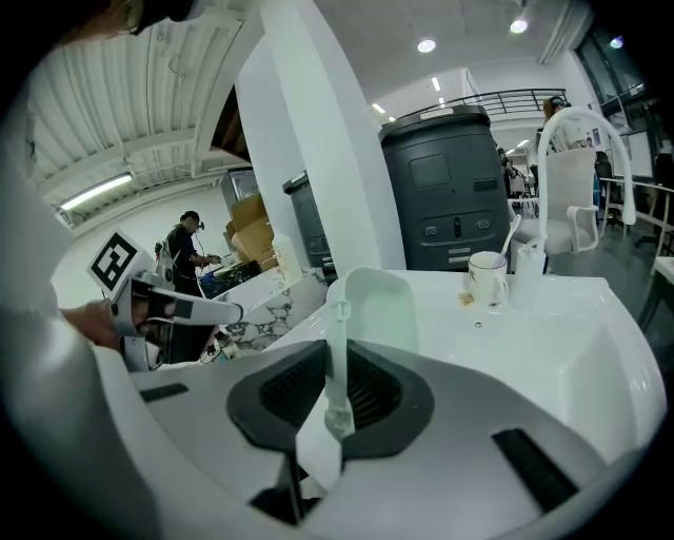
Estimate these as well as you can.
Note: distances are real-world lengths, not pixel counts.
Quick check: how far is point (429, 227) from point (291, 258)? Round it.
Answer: 0.64 m.
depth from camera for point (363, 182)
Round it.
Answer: 0.44 m.
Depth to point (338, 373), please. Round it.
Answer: 0.10 m.
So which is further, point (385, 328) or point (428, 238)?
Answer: Point (428, 238).
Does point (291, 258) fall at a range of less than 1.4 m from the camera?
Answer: Yes.
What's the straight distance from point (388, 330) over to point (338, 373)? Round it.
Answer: 0.06 m.
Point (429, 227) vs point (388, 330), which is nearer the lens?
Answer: Point (388, 330).
